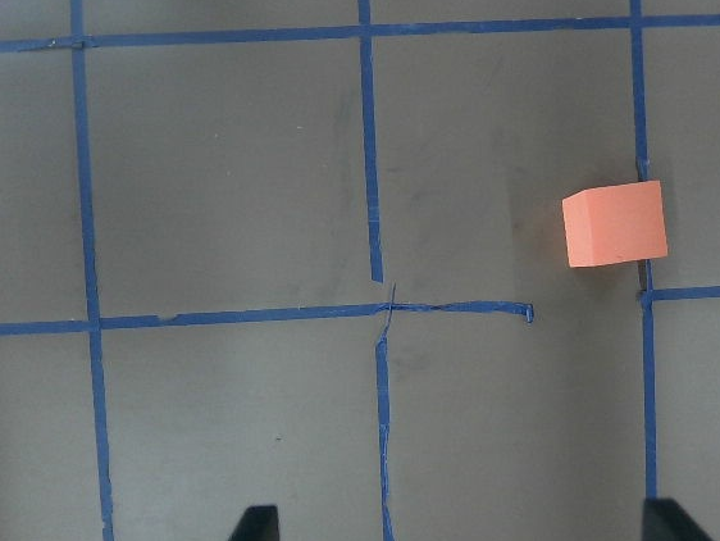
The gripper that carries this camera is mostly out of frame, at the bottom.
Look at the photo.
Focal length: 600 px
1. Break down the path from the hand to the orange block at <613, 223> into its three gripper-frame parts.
Estimate: 14 centimeters right, 9 centimeters up and 31 centimeters forward.
